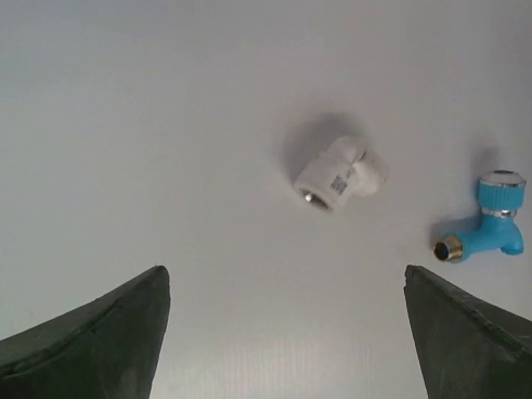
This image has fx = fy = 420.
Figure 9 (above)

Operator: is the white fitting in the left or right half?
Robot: right
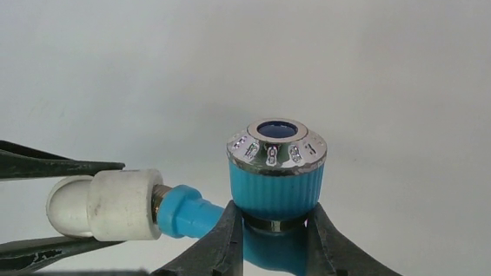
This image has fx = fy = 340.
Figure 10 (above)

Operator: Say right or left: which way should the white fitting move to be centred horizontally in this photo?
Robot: right
